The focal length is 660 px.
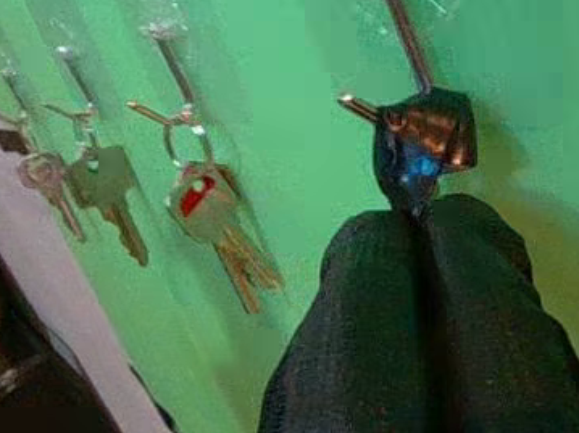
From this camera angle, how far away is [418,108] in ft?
0.33

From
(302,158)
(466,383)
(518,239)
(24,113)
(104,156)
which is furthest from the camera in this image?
(24,113)

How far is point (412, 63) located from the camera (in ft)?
0.33

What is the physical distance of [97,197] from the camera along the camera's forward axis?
24.6 cm

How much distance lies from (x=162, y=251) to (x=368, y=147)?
0.16m

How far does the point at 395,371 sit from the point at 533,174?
46mm

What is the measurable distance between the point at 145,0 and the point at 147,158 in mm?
69

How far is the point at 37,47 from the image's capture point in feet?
0.87

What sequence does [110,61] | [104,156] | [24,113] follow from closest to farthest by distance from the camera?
1. [110,61]
2. [104,156]
3. [24,113]

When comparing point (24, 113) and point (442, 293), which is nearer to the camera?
point (442, 293)

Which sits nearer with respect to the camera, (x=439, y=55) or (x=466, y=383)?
(x=466, y=383)

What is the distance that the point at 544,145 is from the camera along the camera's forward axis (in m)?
0.09

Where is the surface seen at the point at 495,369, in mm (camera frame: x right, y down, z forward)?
(20, 15, 63)

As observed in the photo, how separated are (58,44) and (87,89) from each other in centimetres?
2.0

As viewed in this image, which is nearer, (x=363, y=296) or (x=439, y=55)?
(x=363, y=296)

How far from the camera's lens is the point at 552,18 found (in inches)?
3.12

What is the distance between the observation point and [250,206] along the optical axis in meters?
0.18

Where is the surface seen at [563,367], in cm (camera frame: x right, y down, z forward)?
(2.8, 1.5, 6.5)

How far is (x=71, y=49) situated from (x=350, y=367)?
20.0cm

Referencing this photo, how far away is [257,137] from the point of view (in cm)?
15.8

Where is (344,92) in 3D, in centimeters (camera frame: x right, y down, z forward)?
(1.0, -2.3, 12.0)

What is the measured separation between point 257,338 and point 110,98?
96 millimetres

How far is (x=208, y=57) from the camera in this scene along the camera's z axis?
0.16 metres
